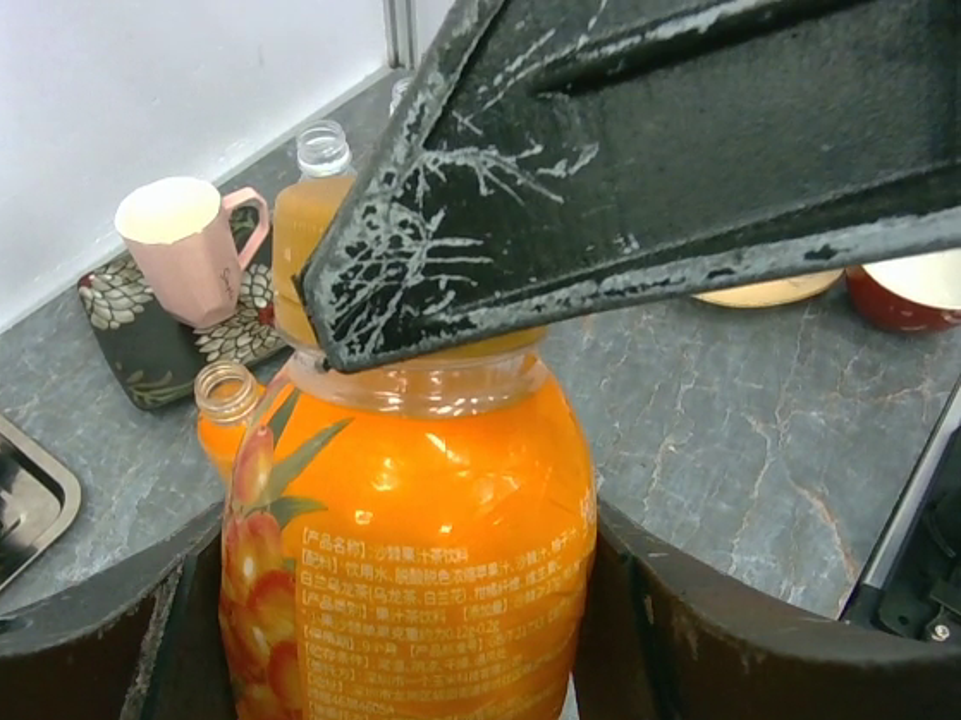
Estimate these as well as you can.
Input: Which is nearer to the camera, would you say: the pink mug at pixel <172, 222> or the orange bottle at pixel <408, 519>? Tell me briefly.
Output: Closer: the orange bottle
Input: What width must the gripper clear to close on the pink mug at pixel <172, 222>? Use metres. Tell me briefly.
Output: Maybe 0.109 metres.
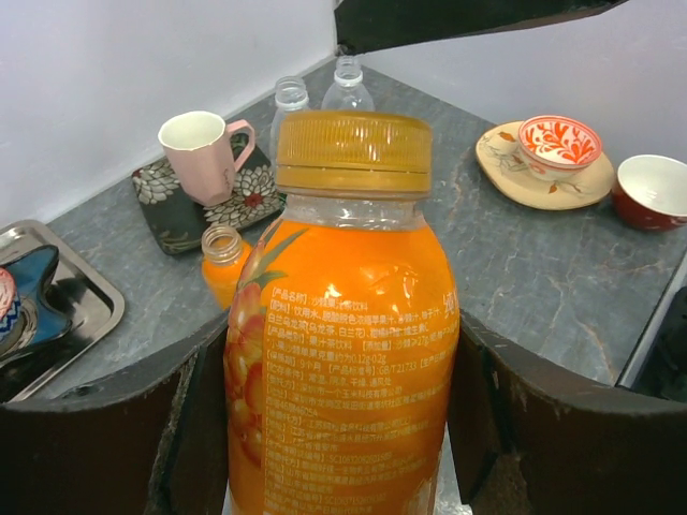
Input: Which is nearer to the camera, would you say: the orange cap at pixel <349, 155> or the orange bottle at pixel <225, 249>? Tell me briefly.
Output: Closer: the orange cap
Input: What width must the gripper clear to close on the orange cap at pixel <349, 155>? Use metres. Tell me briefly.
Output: Maybe 0.019 metres.
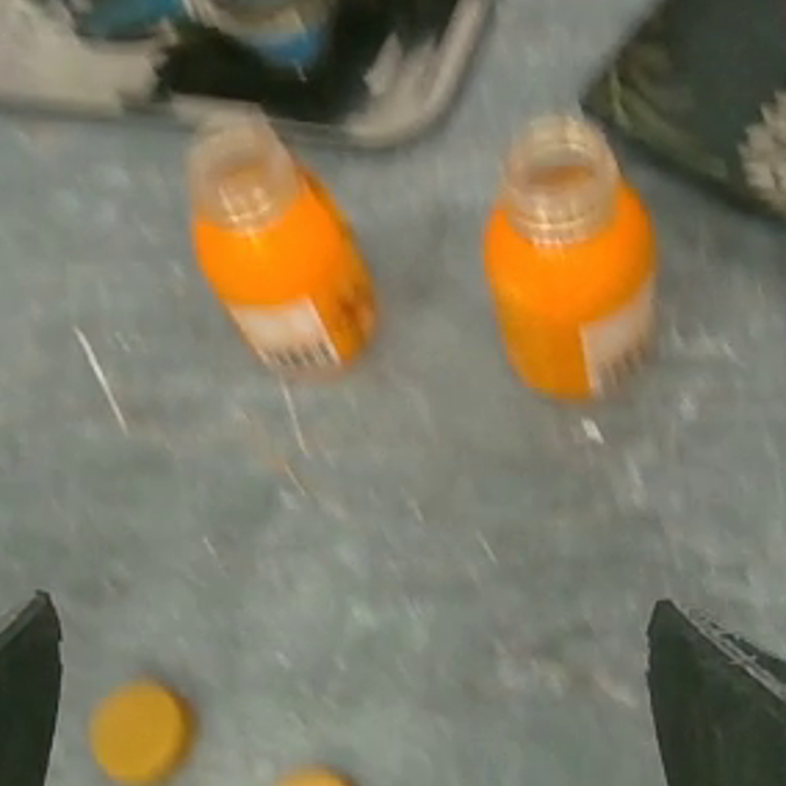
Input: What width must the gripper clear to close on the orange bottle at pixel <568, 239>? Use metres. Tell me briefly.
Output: Maybe 0.061 metres.
